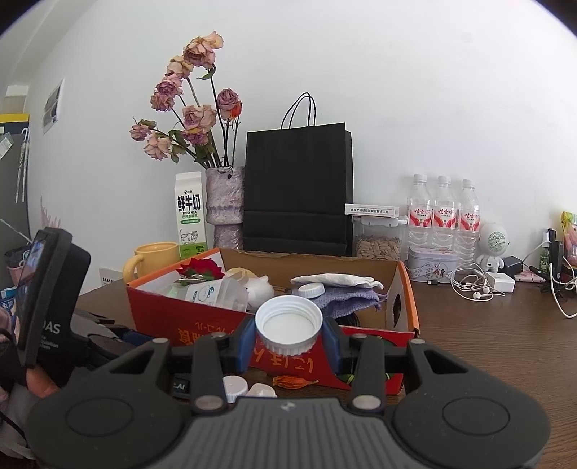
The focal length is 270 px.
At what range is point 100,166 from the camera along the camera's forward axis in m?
0.982

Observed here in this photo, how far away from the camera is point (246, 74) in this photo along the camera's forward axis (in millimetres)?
661

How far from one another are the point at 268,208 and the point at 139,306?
1.322 ft

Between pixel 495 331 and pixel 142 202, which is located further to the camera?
pixel 142 202

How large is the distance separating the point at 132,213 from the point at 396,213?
976mm

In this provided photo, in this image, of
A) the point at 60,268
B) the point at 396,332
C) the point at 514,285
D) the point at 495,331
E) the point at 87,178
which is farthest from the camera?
the point at 87,178

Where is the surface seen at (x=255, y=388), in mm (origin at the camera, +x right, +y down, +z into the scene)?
(-30, 114, 218)

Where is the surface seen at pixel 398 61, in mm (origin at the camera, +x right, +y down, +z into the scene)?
(285, -520, 512)

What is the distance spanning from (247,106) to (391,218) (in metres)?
0.522

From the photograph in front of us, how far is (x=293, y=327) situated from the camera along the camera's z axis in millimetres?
142

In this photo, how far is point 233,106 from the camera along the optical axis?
51.7 cm

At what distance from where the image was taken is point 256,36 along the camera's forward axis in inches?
24.17

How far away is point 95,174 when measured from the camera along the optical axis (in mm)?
1009

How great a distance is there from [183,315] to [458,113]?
0.724 m

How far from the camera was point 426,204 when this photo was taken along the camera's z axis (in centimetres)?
55.8

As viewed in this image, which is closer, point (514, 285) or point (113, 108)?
point (514, 285)

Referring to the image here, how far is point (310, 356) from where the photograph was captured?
22.6cm

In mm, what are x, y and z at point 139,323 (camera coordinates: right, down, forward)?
(-193, 82, 302)

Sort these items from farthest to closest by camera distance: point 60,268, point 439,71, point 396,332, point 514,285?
1. point 439,71
2. point 514,285
3. point 396,332
4. point 60,268

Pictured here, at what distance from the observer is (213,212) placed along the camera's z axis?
664mm

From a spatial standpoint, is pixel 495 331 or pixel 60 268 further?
pixel 495 331

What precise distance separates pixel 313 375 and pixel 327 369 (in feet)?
0.054

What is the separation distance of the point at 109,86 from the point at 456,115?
4.679ft
